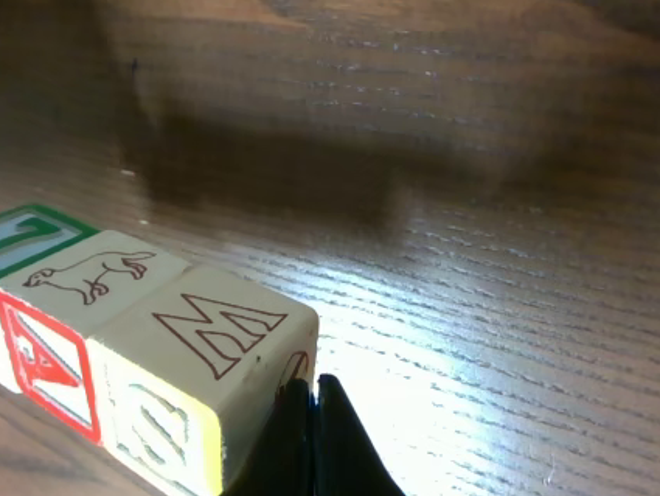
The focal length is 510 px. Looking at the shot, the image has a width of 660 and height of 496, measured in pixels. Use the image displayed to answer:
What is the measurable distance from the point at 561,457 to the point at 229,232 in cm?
11.4

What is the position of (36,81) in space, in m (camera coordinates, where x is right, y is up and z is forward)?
(-0.107, 0.061, 0.175)

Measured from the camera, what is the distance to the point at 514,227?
0.431ft

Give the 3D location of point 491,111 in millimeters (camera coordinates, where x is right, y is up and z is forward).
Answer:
(40, 34, 128)

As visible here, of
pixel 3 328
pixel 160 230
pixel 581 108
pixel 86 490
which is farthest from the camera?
pixel 86 490

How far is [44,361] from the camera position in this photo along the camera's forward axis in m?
0.096

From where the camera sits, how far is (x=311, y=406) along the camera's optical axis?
8.1 centimetres

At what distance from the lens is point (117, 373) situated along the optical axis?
85mm

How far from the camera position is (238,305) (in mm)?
100

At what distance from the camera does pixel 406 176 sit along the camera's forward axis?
0.138 m

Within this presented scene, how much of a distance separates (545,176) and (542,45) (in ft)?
0.102

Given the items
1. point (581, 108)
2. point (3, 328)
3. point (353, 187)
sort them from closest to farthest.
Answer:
point (3, 328) → point (581, 108) → point (353, 187)

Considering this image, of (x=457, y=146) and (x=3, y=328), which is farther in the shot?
(x=457, y=146)

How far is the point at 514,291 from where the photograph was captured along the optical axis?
0.441 ft

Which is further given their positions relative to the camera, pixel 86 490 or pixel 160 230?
pixel 86 490

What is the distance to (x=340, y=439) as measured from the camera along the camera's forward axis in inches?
2.74

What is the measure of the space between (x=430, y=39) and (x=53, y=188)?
0.468 ft

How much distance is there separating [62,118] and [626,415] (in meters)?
0.197

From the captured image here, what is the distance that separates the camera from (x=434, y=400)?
0.483 feet

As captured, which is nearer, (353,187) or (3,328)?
(3,328)

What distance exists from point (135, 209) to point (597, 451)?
0.155m

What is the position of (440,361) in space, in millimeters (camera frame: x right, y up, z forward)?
(31, -32, 144)

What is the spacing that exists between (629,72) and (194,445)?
121 millimetres
